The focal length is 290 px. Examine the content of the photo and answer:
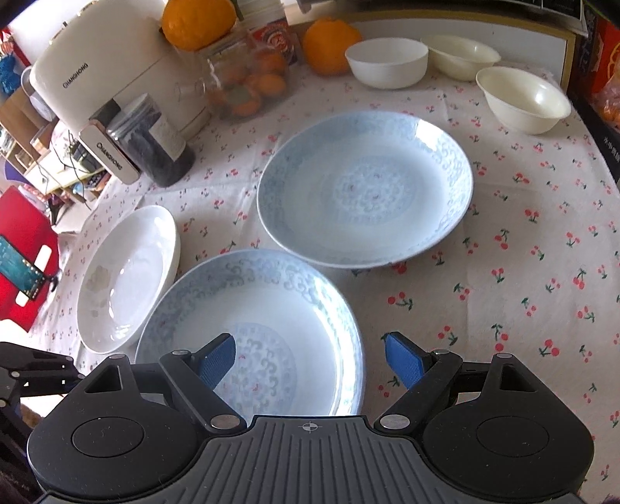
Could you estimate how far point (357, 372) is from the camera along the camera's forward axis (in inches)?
5.84

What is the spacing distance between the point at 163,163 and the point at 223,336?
0.980ft

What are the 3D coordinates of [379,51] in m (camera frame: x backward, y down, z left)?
(-0.313, -0.302, -0.096)

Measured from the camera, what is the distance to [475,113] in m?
0.255

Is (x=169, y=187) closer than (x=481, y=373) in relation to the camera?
No

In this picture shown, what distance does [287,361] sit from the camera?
7.27 inches

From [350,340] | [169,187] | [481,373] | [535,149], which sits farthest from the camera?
[169,187]

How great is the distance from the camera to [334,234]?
229mm

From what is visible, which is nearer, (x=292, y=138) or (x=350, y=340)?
(x=350, y=340)

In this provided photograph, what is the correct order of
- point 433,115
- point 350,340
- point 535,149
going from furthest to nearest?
1. point 433,115
2. point 535,149
3. point 350,340

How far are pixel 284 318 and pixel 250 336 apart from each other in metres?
0.028

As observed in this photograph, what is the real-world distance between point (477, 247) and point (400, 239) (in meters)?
0.061

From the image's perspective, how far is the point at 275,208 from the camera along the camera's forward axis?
23.7cm

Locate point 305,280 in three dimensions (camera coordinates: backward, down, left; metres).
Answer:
(-0.194, 0.009, 0.003)

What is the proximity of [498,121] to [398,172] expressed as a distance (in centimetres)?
15.5

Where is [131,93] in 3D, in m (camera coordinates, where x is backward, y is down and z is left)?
(-0.280, -0.234, 0.242)

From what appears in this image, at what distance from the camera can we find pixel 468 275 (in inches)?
7.20

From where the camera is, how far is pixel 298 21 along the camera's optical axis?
1.181 feet

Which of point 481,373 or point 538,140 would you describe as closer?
point 481,373

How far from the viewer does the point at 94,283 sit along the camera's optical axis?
285mm

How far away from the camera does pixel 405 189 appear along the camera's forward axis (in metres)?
0.225

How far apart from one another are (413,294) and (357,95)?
27.5 centimetres
